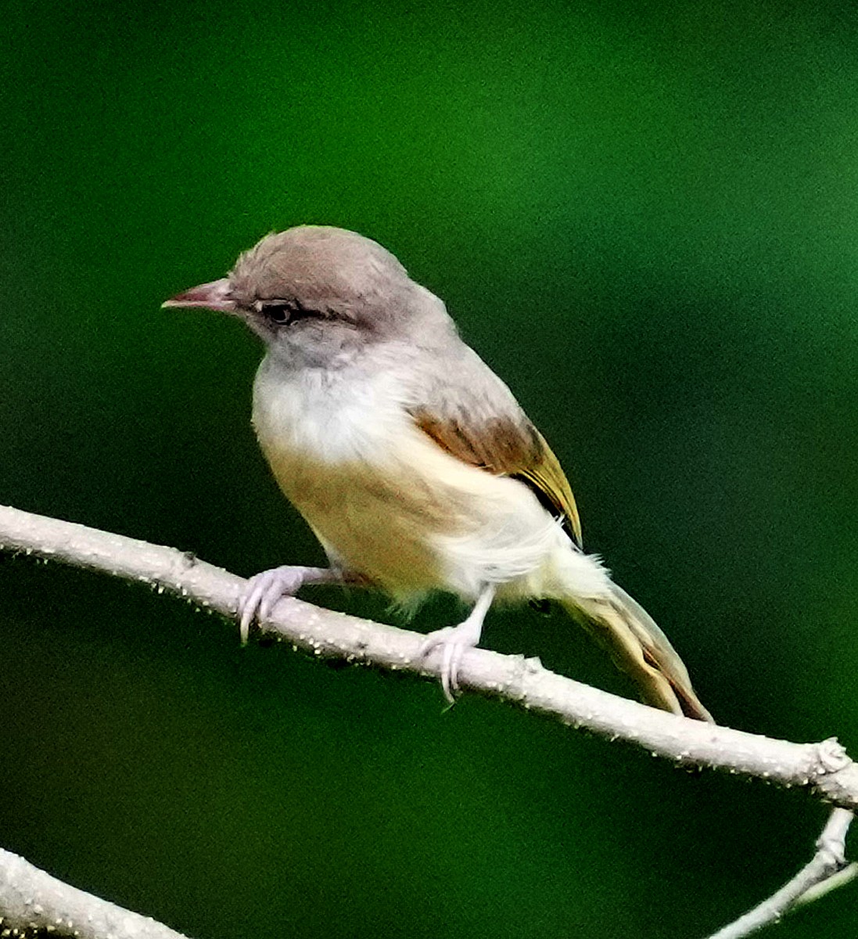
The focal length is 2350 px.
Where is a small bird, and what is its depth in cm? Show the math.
Location: (415, 455)
Endpoints: (238, 259), (697, 717)
Span in the image = √((697 - 238)² + (717 - 259)²) = 648 px
True span ≈ 10.3 cm
Distance from the camera = focal length · true span / span in the image = 2350 · 10.3 / 648 = 37.4 cm
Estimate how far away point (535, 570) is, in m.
0.392
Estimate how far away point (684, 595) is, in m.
0.455
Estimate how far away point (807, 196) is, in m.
0.444
